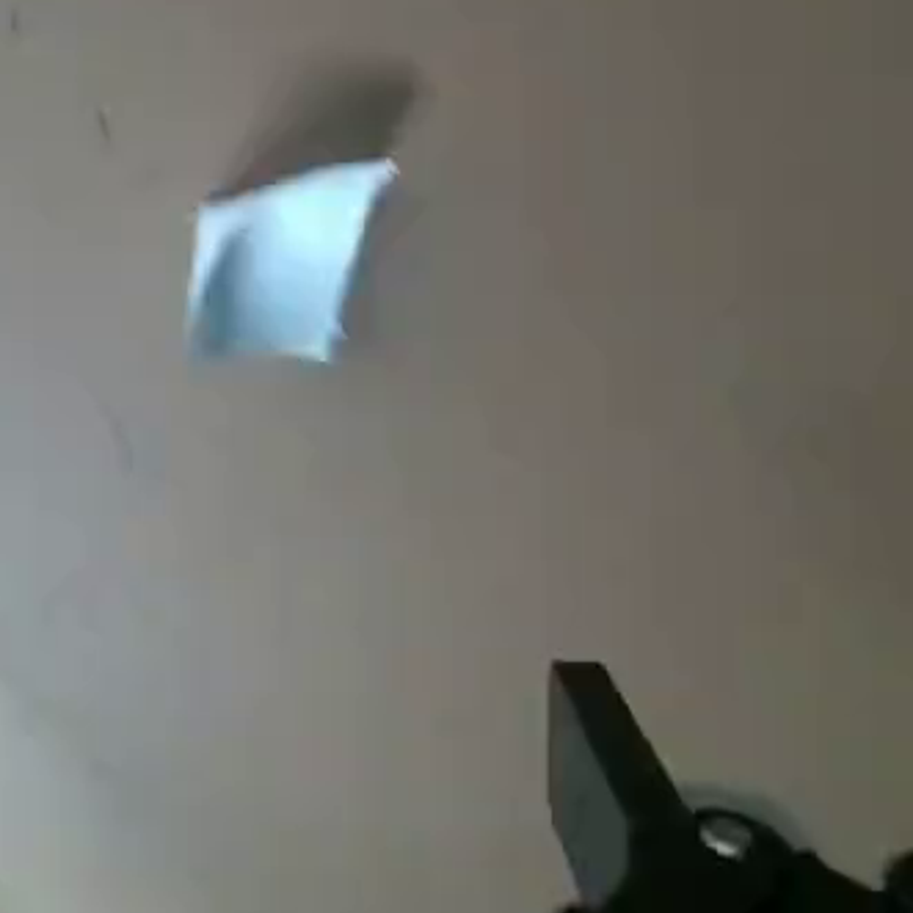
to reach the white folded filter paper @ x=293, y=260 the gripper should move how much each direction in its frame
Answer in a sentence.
6 millimetres right, 48 millimetres up and 159 millimetres forward to get there.
